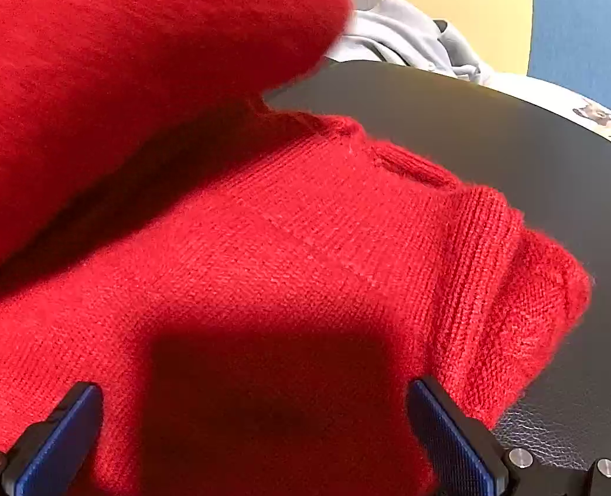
### farther from camera: point (498, 333) than point (513, 140)? Yes or no?
no

### farther from camera: point (463, 105) than point (515, 346)? Yes or no?
yes

### What depth does the camera see point (133, 372) at?
117 mm

### Please report the distance between the lens and point (81, 361).
114 mm

### Compute the depth of point (328, 298) in camera coordinates.
133 mm

### What distance separates point (328, 298) from point (498, 333)?
66 mm

### Between point (463, 105) and point (515, 346), how far is it?
279 mm

